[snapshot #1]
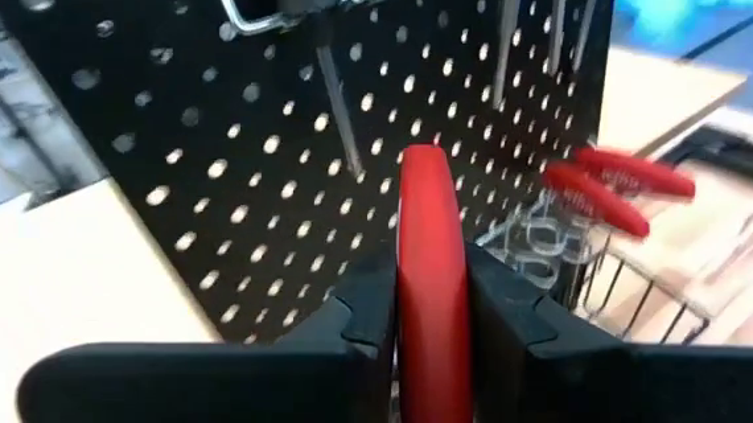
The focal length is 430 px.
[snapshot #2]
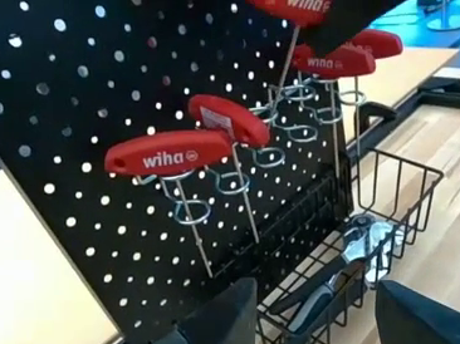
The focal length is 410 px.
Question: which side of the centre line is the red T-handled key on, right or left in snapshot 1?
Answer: right

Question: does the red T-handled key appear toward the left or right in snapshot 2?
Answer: right

